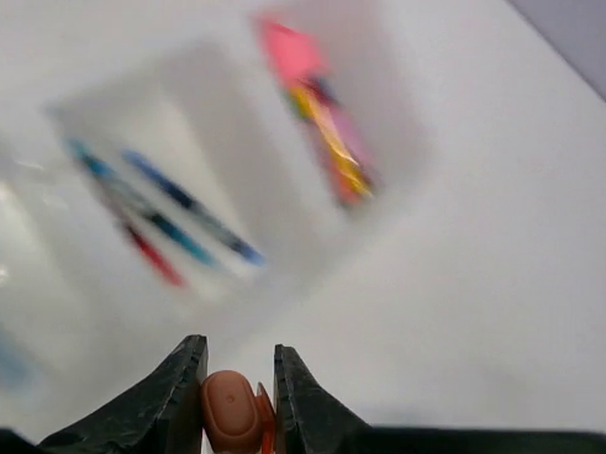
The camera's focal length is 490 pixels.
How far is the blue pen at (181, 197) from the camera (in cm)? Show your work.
True size: about 12.0 cm
Edges: (126, 150), (259, 264)
Apparent size = sqrt((259 - 126)^2 + (264 - 150)^2) = 175 px
Distance from the camera = focal length * true size / apparent size = 490 * 12.0 / 175 = 33.6 cm
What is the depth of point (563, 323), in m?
0.61
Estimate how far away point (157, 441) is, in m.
0.08
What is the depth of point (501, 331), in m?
0.54
